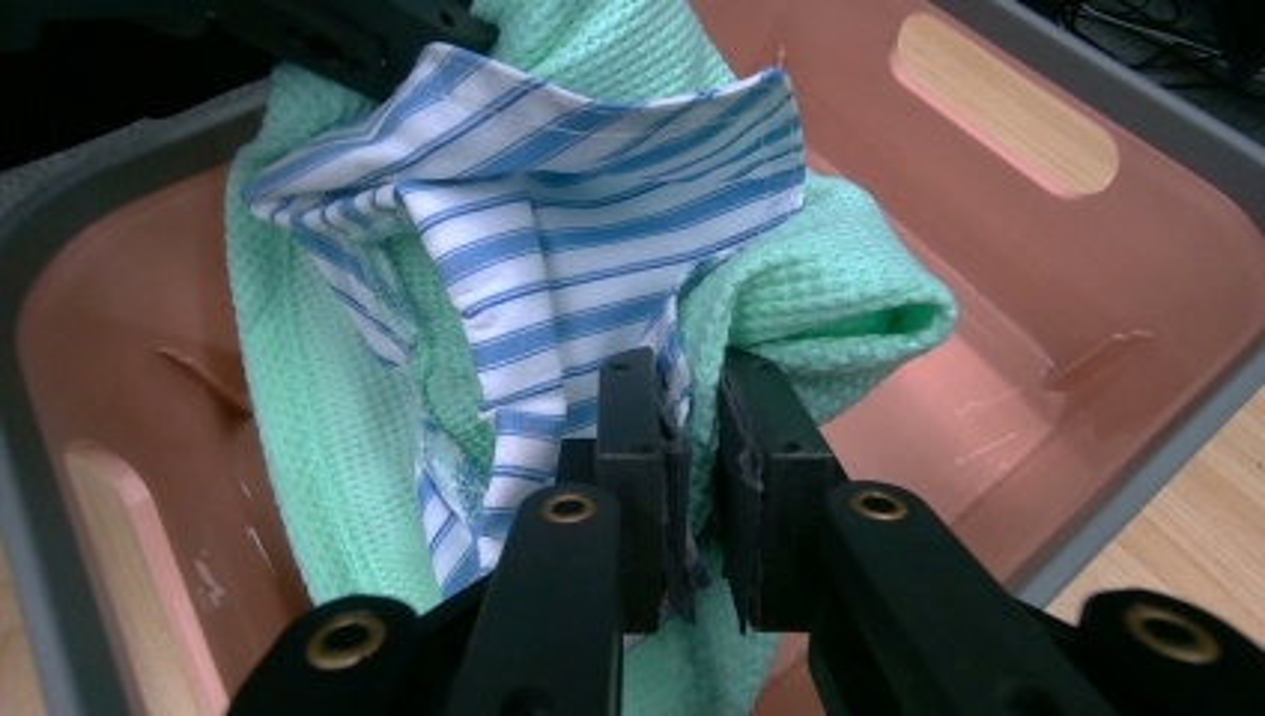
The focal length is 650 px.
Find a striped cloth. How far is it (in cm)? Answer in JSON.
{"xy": [577, 201], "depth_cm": 9.9}
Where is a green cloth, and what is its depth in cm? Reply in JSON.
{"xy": [824, 299], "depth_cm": 8.8}
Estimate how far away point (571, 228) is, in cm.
9.9
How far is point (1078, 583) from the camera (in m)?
0.195
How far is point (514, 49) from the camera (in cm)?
10.5
